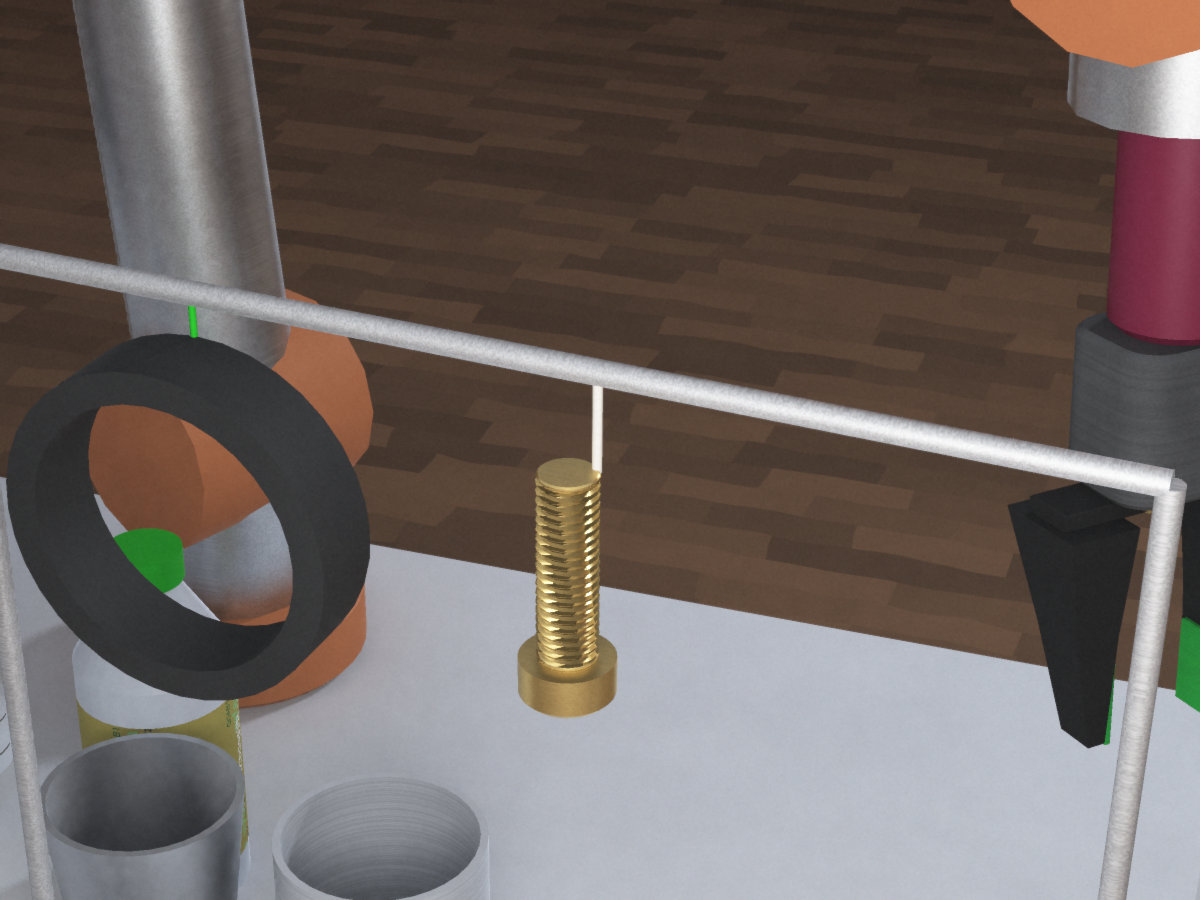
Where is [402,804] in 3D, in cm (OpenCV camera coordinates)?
(-7.7, 13.9, 91.3)

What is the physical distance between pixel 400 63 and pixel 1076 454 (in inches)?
132.09

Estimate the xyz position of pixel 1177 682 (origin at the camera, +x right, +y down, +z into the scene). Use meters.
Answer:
(0.193, 0.078, 0.777)

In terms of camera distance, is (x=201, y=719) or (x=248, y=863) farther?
(x=248, y=863)

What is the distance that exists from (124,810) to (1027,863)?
37.5 centimetres

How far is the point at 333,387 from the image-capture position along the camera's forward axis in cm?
105.6

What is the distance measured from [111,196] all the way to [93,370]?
44.8 centimetres

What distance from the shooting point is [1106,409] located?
2.313ft

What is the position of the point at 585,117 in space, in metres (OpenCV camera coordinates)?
(-0.022, -0.508, 3.560)

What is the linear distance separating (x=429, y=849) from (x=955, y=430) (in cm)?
46.2

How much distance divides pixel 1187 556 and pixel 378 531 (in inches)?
68.74

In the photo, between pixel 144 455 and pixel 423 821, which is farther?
pixel 144 455

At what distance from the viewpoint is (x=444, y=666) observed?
1110 mm

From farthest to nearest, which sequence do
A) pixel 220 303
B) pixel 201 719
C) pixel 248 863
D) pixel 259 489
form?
pixel 259 489 → pixel 248 863 → pixel 201 719 → pixel 220 303

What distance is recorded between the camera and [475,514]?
8.164 ft

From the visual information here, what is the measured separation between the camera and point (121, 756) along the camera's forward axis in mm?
893

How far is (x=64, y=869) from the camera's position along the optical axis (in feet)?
2.777

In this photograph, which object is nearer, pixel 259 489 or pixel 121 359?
pixel 121 359

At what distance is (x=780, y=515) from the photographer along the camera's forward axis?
2493 millimetres

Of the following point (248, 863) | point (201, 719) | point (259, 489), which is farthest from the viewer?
point (259, 489)

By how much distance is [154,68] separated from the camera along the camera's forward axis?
0.968m

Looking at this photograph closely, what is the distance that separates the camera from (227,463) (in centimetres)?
101.6

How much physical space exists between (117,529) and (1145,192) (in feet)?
2.265
